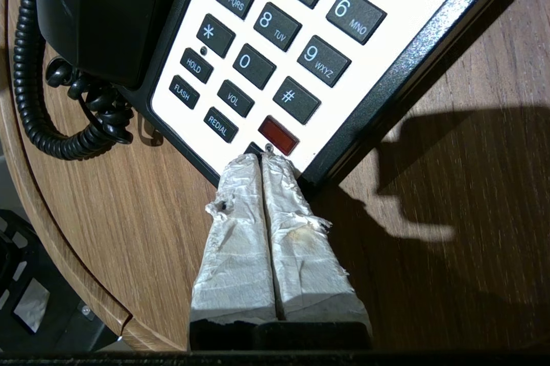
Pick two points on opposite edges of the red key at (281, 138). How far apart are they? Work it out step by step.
Physical span ≈ 1.5 cm
Edge pixels: (263, 122), (293, 149)
Apparent span = √((293 - 263)² + (149 - 122)²) = 40 px
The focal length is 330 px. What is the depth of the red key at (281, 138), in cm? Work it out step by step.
Depth = focal length · physical span / apparent span = 330 · 1.5 / 40 = 12.4 cm
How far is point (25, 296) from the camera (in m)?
0.467
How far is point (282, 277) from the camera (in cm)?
7.8
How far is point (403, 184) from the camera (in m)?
0.134
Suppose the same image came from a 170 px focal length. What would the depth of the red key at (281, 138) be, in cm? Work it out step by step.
Depth = focal length · physical span / apparent span = 170 · 1.5 / 40 = 6.4 cm
